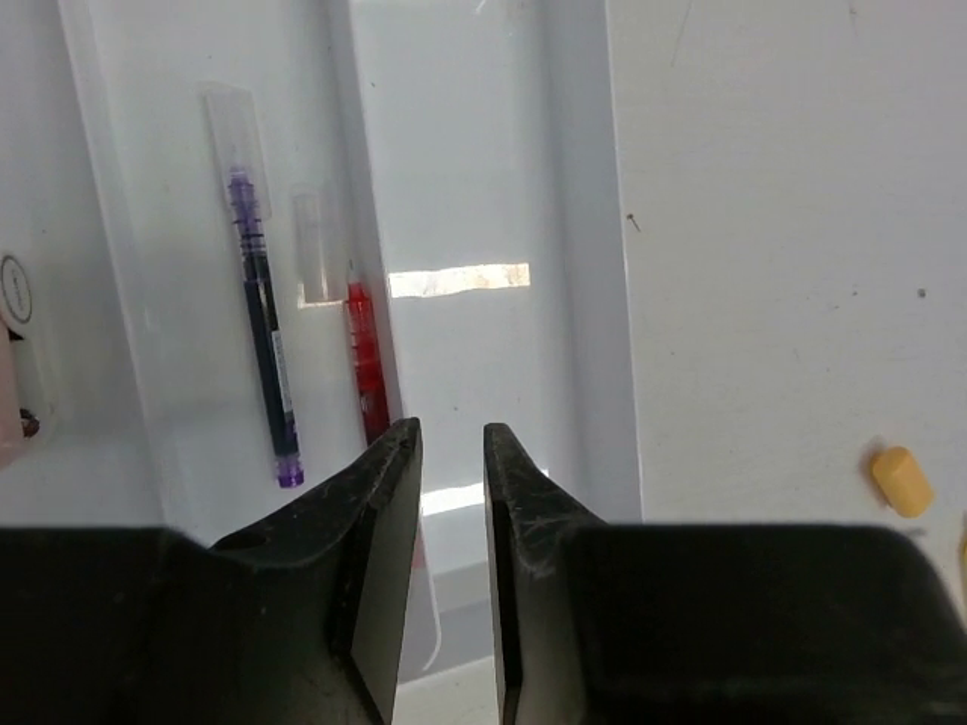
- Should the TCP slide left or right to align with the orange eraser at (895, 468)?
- Right.
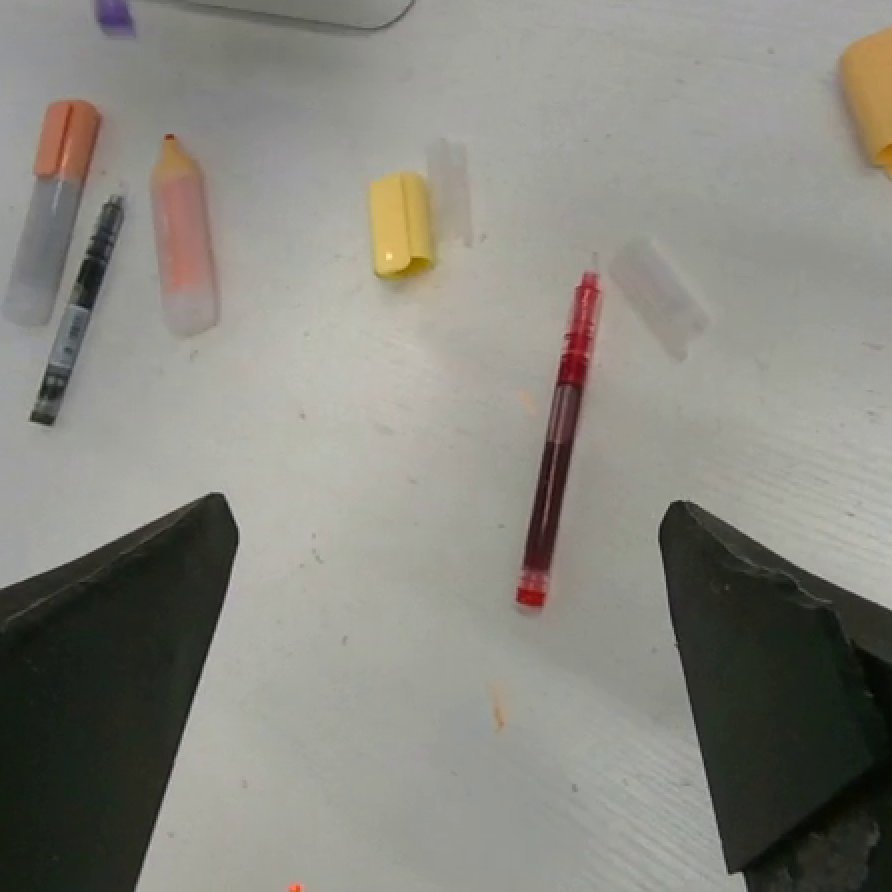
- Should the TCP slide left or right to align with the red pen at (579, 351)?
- Right.
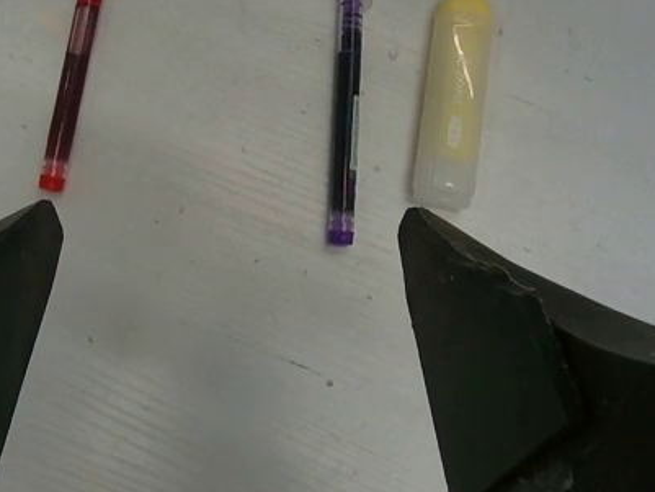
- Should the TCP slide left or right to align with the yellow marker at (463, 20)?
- Right.
